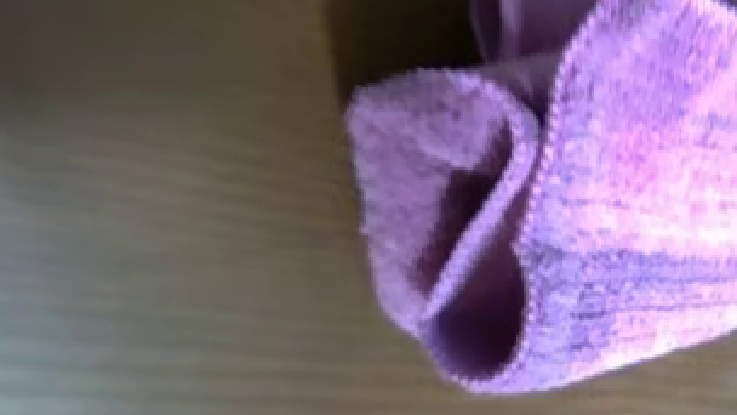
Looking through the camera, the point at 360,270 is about 21.6 cm away.
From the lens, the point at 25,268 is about 18.1 cm away.
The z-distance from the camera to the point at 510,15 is 18.6 cm.
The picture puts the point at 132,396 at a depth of 20.0 cm.
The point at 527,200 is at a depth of 16.3 cm.
